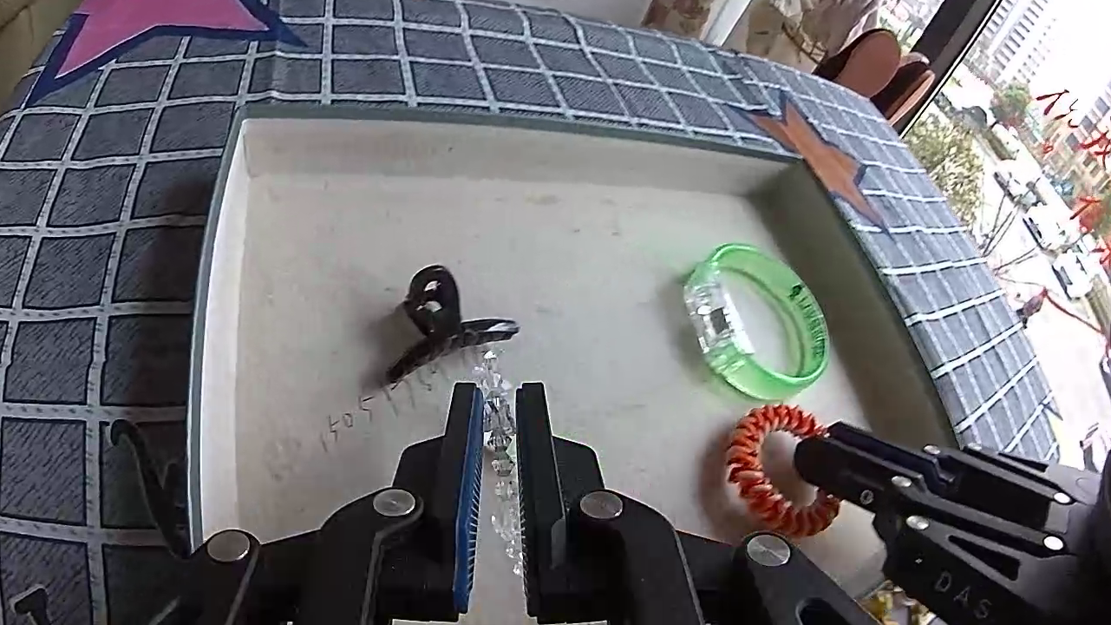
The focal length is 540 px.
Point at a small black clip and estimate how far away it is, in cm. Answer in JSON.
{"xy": [434, 300], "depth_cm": 20.7}
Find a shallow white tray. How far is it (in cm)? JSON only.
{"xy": [574, 234], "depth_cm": 25.9}
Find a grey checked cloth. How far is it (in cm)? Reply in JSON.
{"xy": [54, 312], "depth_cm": 16.6}
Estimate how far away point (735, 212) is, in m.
0.305
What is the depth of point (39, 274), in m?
0.172
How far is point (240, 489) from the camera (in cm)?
15.4
